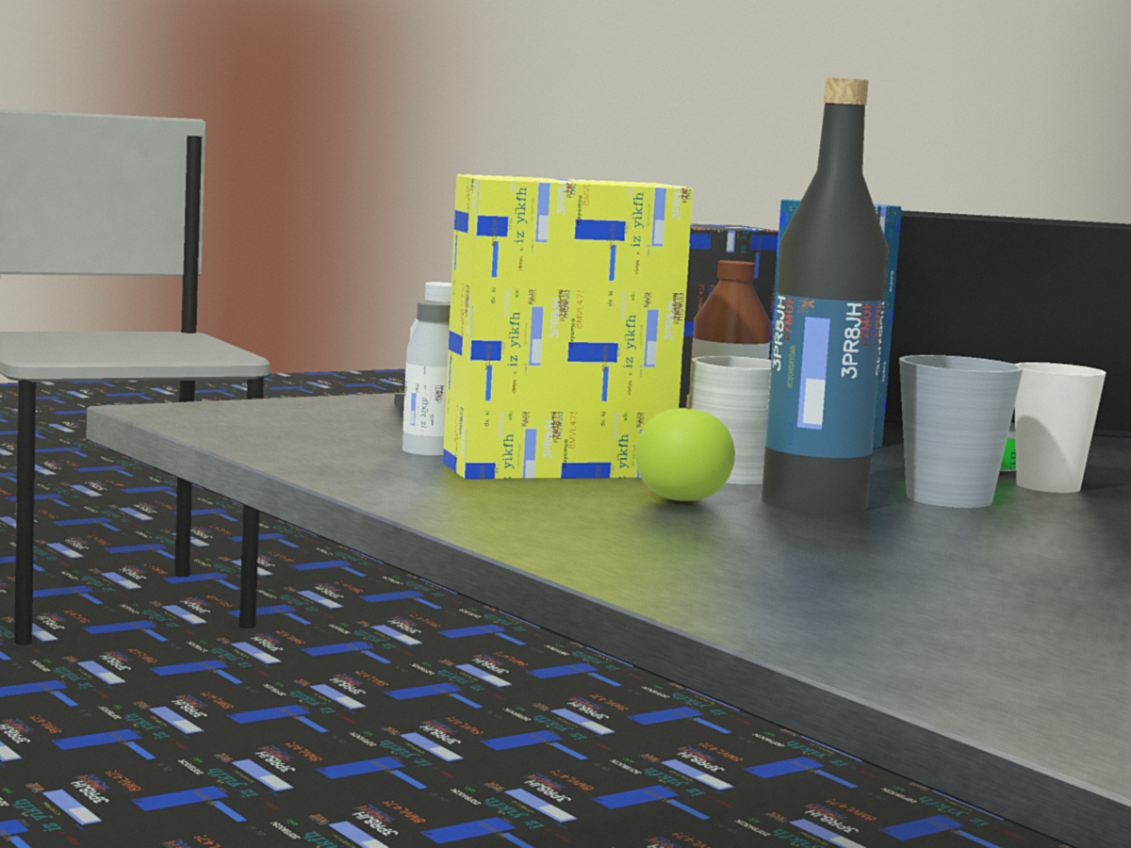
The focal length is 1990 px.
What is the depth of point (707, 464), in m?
1.381
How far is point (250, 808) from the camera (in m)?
2.544
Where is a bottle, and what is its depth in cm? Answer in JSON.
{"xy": [427, 380], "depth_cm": 152.9}
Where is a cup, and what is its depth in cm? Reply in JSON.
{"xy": [1055, 424], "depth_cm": 151.8}
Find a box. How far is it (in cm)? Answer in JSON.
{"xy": [563, 323], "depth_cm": 145.2}
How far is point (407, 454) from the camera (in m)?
1.535
